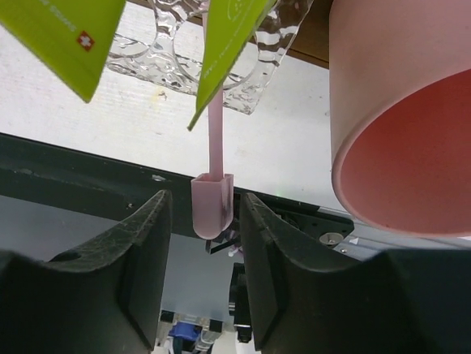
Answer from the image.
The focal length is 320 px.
### Would the hand remain short of the slim pink toothbrush @ (216,131) following a 3 cm forward move along its axis? Answer in JSON.
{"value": false}

### Need the left-right offset of the slim pink toothbrush @ (216,131) wrt the fingertips. [centimeters] Answer in JSON. Count right as positive.
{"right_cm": 0.6}

### Please report the distance between the fingertips and the pink cup @ (399,111). [centimeters] Answer in JSON.
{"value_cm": 11.7}

